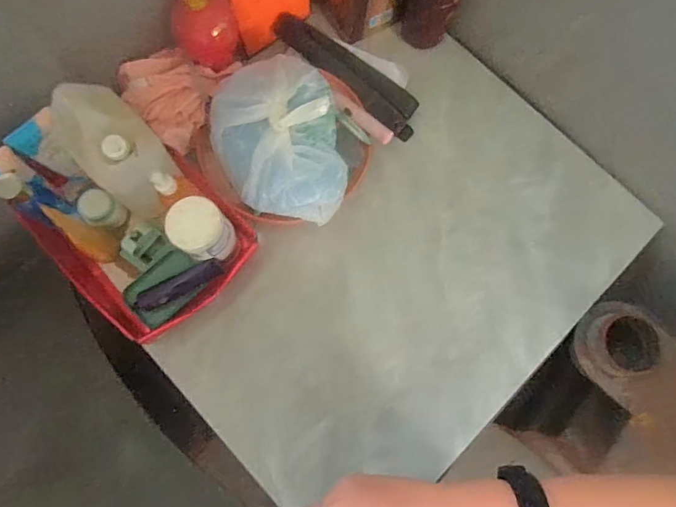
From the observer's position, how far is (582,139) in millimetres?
852

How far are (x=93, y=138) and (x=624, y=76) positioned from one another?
0.784m

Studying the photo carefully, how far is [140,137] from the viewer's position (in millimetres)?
612

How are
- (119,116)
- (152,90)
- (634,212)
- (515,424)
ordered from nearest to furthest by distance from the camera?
(119,116) < (152,90) < (634,212) < (515,424)

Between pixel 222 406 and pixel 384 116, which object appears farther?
pixel 384 116

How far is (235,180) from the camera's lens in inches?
29.32

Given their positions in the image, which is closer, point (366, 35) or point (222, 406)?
point (222, 406)

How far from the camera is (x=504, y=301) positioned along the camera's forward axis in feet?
2.606

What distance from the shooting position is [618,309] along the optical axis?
0.778m

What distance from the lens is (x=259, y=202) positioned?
727 millimetres

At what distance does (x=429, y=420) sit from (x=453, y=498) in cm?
39.8

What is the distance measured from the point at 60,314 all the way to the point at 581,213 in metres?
1.078

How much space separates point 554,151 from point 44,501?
106.6 centimetres

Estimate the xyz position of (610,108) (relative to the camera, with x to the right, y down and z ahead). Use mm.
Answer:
(458, -245, 774)

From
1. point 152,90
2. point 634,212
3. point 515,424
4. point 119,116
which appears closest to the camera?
point 119,116

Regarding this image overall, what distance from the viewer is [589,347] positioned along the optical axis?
2.562 feet

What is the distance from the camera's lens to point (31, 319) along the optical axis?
0.970 meters

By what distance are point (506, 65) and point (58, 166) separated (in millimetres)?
779

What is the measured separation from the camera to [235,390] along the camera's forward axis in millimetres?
740

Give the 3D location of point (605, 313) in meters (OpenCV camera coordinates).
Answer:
(0.445, 0.099, 0.782)

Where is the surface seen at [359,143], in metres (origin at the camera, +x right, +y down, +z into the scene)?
(0.036, -0.190, 0.786)

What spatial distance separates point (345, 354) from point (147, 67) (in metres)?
0.567
